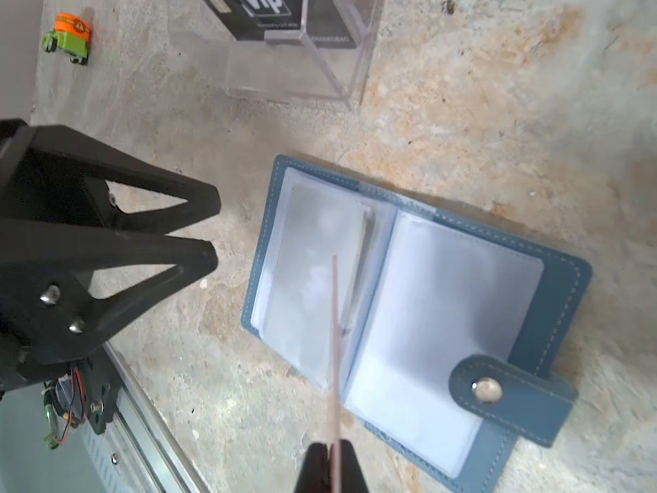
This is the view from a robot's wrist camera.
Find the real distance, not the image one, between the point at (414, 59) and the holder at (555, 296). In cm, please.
Straight line: 11.1 centimetres.
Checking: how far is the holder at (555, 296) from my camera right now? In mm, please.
134 millimetres, roughly.
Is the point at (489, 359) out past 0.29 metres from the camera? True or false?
False.
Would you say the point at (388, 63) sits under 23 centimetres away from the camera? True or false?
True.
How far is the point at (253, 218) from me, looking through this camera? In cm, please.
The point at (253, 218) sits about 23.6 centimetres away.
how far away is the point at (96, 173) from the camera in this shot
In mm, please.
Looks like 164 millimetres.
